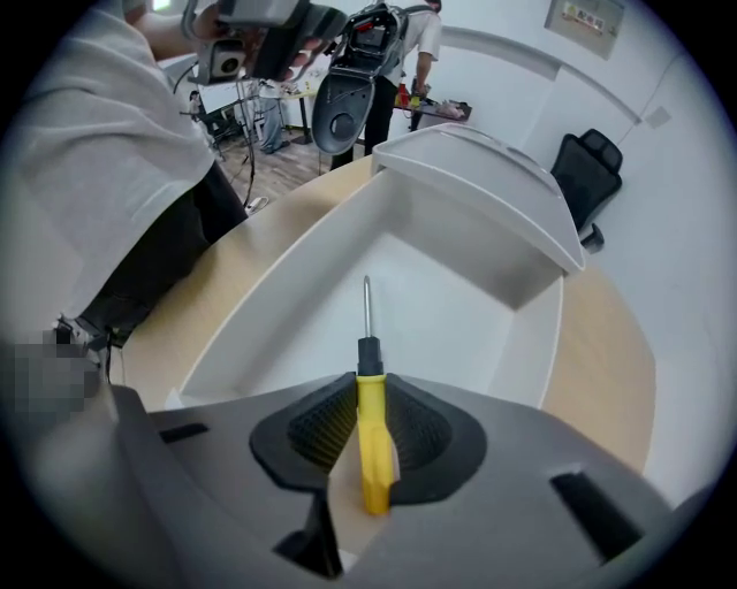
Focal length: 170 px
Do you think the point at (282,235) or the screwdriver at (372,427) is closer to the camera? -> The screwdriver at (372,427)
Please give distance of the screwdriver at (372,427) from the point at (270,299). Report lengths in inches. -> 4.1 inches
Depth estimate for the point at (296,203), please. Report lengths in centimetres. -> 21.1 centimetres
